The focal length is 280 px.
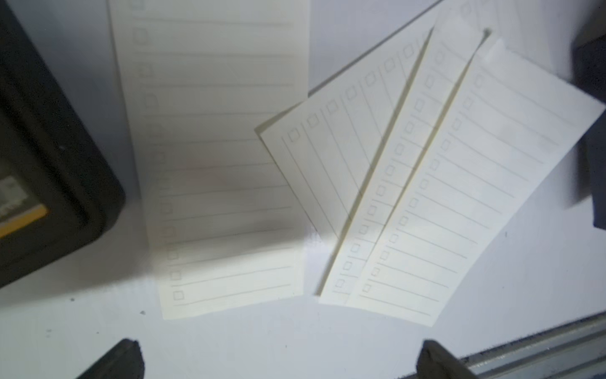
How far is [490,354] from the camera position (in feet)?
0.690

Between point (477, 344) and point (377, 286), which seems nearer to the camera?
point (377, 286)

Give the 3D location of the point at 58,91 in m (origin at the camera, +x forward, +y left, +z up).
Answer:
(0.086, 0.081, 0.030)

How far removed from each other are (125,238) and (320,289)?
95 millimetres

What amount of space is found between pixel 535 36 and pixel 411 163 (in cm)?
7.8

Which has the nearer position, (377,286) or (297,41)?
(297,41)

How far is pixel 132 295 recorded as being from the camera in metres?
0.119

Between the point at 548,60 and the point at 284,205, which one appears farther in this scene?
the point at 548,60

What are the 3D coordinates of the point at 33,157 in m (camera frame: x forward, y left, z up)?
(0.074, 0.077, 0.008)

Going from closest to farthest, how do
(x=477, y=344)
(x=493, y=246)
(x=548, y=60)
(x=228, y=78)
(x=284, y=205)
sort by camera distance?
(x=228, y=78), (x=284, y=205), (x=548, y=60), (x=493, y=246), (x=477, y=344)

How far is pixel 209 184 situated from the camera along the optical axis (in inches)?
4.52

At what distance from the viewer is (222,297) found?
0.435 ft

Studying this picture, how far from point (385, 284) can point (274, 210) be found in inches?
3.10

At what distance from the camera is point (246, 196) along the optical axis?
0.399 ft

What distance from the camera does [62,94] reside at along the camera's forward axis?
87 mm

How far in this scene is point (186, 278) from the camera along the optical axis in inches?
4.87

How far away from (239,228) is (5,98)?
3.35 inches

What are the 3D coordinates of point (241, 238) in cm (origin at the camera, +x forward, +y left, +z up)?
(12.6, 2.9, -2.1)

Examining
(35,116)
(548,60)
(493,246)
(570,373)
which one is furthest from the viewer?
(570,373)

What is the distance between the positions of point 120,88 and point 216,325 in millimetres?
108

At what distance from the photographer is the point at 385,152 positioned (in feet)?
0.444

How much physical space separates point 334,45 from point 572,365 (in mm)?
304

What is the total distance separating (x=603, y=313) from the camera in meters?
0.239
